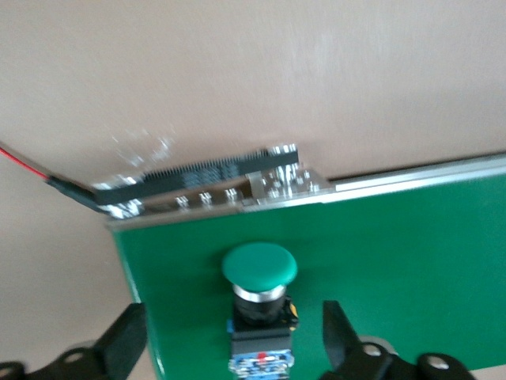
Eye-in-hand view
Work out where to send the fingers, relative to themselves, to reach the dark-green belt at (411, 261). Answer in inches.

4.3 to the right, 0.7 up, 1.2 forward

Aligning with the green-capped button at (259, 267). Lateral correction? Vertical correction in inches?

0.5 to the right, 0.8 up

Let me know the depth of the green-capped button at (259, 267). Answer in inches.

6.9

